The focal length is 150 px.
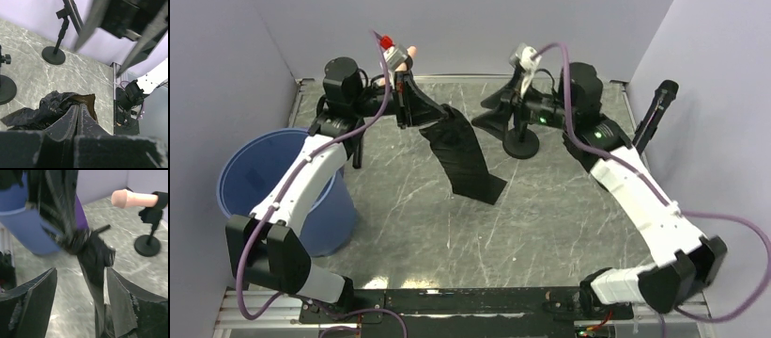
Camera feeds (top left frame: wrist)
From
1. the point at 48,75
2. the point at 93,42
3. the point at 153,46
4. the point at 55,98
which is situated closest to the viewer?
the point at 55,98

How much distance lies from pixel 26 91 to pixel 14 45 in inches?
9.40

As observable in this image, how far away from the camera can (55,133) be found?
3.01 inches

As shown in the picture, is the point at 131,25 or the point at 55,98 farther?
the point at 131,25

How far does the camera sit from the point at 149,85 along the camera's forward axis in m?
0.546

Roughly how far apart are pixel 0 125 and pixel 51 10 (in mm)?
546

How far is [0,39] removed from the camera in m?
0.644

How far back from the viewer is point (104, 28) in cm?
22.9

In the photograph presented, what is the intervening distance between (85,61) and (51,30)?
0.773 feet

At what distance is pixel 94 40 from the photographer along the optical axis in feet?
2.623

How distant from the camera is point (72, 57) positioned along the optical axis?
0.766 m

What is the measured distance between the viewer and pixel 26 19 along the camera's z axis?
0.760 meters

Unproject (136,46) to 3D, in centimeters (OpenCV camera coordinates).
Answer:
(5.8, -4.1, 16.7)

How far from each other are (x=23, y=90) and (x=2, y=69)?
0.375 feet

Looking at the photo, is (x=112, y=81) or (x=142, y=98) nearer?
(x=142, y=98)

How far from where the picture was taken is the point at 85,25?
0.175 meters

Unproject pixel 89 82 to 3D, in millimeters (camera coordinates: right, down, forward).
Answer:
(23, -7, 703)

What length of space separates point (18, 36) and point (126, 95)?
0.553 m

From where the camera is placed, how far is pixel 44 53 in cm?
68.4

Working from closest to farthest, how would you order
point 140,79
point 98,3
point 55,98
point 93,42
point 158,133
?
point 55,98 → point 98,3 → point 140,79 → point 158,133 → point 93,42

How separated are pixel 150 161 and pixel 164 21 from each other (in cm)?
17.1

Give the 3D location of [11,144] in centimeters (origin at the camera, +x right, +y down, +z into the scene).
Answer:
(-1.5, 1.3, 3.2)
